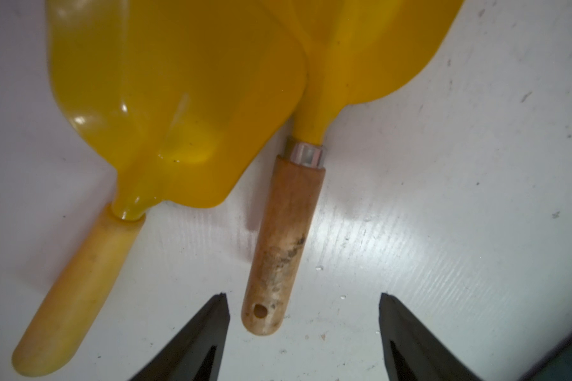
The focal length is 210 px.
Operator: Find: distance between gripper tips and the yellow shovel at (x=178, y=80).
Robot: 9.9cm
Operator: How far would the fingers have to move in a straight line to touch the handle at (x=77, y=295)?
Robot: 10.8cm
